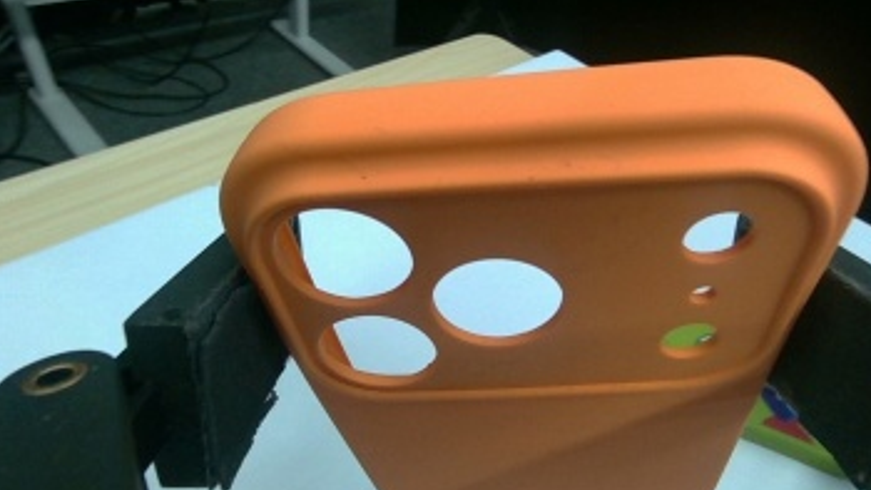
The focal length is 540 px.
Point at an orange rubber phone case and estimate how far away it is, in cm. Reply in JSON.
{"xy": [558, 170], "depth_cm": 5.7}
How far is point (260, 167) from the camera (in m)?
0.061
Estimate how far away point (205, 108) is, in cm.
150.2
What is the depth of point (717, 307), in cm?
7.0
